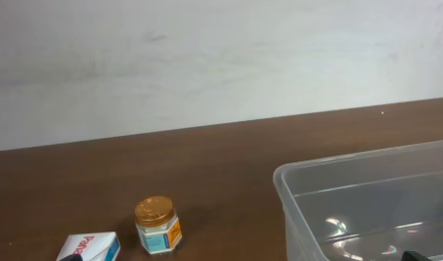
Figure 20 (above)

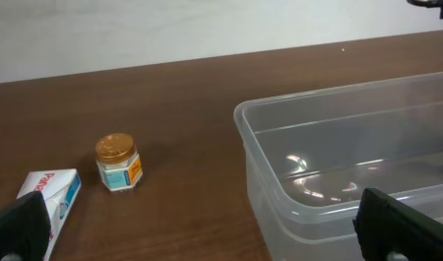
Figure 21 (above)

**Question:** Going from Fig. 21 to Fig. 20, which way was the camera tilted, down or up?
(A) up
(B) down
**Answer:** A

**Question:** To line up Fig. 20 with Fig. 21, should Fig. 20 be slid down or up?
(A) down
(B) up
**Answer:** B

